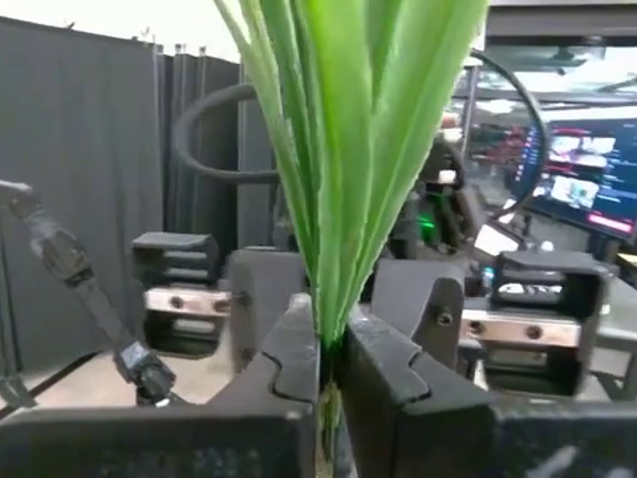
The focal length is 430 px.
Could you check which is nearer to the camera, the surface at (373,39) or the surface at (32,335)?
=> surface at (373,39)
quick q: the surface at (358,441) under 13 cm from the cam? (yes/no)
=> Yes.
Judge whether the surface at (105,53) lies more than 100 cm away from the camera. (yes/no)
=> Yes.
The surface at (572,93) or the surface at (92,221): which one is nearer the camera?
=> surface at (92,221)
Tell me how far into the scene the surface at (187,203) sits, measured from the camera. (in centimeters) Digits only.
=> 262
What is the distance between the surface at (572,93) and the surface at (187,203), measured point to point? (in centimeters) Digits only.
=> 291
